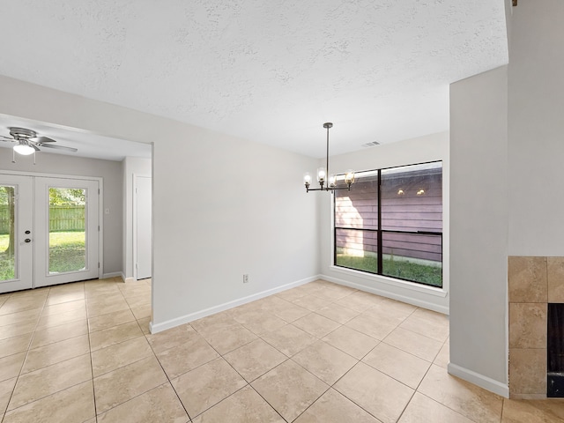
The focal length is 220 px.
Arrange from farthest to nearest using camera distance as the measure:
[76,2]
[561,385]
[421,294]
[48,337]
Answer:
[421,294] > [48,337] > [561,385] > [76,2]

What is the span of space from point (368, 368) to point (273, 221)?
2.58m

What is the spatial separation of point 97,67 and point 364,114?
8.87 feet

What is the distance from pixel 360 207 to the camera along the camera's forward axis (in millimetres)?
4523

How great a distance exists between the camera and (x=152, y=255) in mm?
2807

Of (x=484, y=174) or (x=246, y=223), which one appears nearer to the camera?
(x=484, y=174)

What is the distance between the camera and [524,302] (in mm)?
1876

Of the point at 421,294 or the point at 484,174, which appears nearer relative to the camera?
the point at 484,174

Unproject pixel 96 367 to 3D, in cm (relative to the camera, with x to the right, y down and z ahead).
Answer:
(-179, 150, 216)

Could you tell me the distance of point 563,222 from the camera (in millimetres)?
1857

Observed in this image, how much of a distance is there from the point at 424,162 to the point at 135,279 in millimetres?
6042

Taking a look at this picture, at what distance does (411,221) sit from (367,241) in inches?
35.4

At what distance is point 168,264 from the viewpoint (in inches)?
115

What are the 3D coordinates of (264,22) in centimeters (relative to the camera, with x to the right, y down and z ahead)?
(-11, -121, 143)

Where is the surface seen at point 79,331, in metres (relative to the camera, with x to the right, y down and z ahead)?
(-2.51, 1.49, 2.78)

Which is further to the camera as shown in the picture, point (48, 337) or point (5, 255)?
point (5, 255)

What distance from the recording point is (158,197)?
9.35 ft

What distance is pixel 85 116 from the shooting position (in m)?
2.38

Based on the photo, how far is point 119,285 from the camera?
4.54 meters

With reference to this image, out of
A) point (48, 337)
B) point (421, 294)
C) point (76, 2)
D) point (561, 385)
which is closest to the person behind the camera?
point (76, 2)

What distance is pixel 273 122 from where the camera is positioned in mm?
3045

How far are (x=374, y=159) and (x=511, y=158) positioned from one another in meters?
2.21

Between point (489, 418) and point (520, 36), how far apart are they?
3.16 m
